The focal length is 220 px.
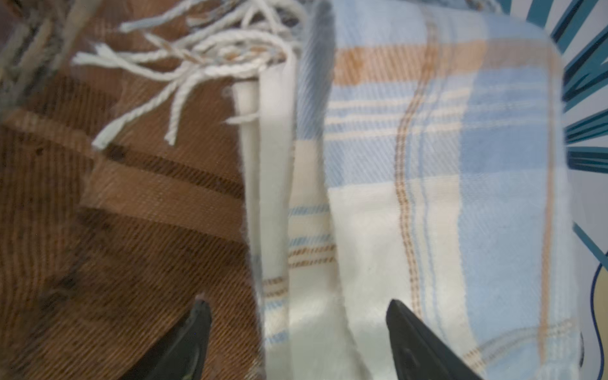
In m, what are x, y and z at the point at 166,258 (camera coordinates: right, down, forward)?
(-0.069, 0.032, 0.108)

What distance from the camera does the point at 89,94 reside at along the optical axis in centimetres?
10.0

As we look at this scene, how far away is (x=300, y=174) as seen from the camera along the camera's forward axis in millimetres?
112

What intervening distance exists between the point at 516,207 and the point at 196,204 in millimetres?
182

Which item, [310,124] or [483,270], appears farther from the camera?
[483,270]

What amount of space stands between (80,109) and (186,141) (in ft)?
0.153

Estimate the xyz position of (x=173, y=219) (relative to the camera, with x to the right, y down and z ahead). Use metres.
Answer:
(-0.067, 0.014, 0.110)

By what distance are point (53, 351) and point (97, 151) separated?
0.082m

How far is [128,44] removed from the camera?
0.105 meters

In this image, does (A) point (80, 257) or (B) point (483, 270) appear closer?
(A) point (80, 257)

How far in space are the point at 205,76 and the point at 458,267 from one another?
0.557 feet

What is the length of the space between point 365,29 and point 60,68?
141 millimetres

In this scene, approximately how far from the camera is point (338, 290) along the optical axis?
0.118 metres

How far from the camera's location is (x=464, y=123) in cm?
11.8

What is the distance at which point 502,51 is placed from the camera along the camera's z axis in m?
0.119

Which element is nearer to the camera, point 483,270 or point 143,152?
point 143,152

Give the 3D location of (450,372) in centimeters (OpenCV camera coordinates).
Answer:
(4.0, 4.7, 6.1)

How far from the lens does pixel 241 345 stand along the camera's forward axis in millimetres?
116

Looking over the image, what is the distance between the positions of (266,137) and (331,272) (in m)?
0.075

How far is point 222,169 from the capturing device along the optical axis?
11.9 cm

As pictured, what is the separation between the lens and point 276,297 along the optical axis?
0.374 feet
